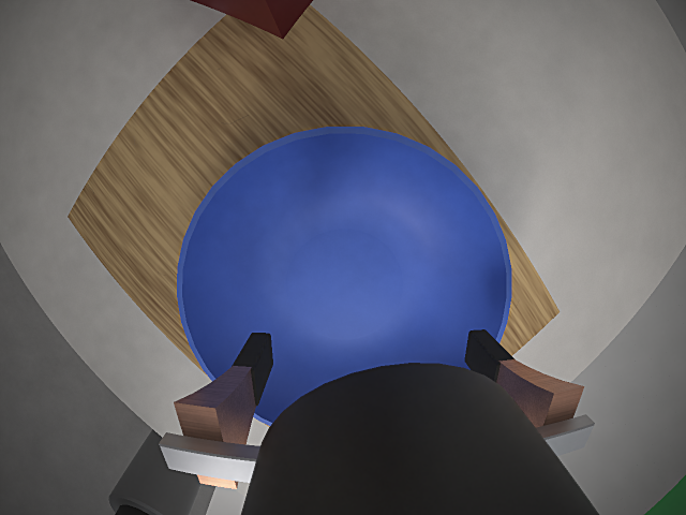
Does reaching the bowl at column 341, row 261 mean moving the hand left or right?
left
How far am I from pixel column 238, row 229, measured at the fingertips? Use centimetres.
8.5 cm
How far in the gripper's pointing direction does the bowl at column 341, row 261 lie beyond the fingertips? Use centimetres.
4.0 cm
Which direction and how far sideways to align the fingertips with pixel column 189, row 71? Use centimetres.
left: 9.9 cm
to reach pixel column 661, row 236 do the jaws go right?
yes
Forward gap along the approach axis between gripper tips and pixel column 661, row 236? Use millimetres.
41 mm
